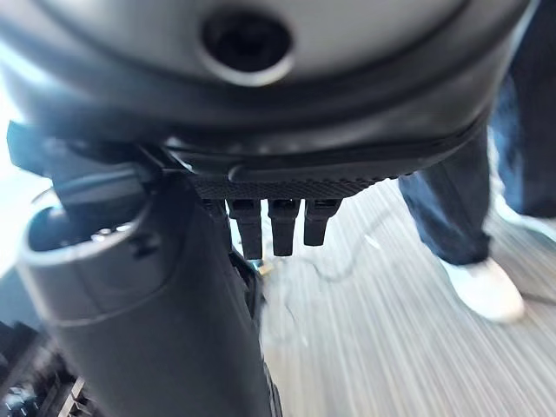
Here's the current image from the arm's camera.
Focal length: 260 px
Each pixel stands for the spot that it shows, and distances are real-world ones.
What's the spatial distance between point (500,382) and point (317,225)? Roughly is fine.
628 mm
Find the distance between point (390,96) and the camera. Roughly is fine.
55 mm
Estimate how far from the lens point (317,225) is. Roughly is fine.
156 mm
Checking: how far is point (413,387) from my camera right now? Roughly is fine.
591 mm
Compute the depth of point (323,127) in camera coordinates. Roughly is fine.
58 mm
What depth would a depth sensor at the camera report for point (500,382)? Roughly is fine.
505 mm
Judge whether point (371,91) lies more than 36 mm away from the camera. (Y/N)
Y
what depth is point (462,333) at
Roughly is fine.
593 mm
